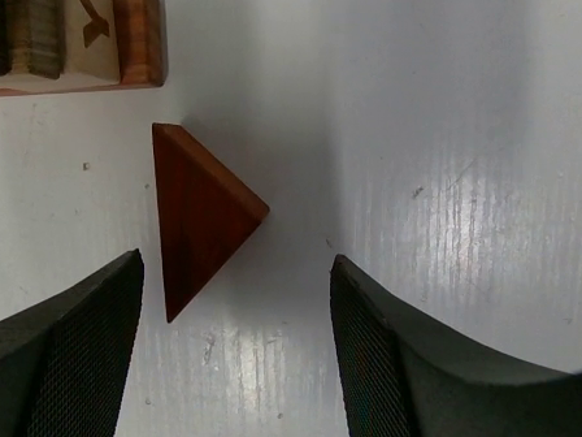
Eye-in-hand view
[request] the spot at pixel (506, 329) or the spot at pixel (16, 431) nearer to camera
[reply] The spot at pixel (16, 431)
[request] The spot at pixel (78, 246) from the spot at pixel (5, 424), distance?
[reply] 113 mm
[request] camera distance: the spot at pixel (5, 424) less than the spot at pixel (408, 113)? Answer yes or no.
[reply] Yes
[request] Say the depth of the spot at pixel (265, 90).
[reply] 164 mm
